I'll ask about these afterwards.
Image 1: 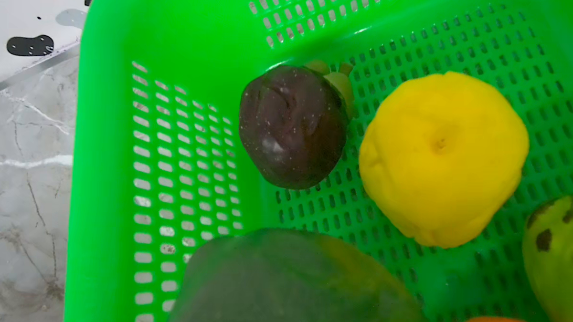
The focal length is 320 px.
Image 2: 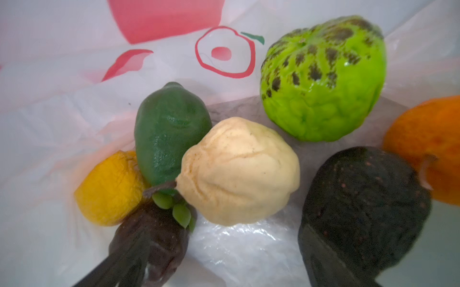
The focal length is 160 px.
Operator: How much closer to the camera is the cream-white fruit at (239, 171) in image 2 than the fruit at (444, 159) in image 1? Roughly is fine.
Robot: 0.03 meters
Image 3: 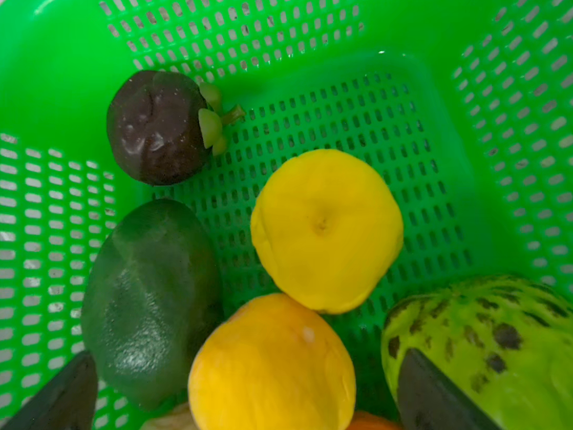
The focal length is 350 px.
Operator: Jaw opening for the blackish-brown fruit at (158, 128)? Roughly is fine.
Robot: ~0.05 meters
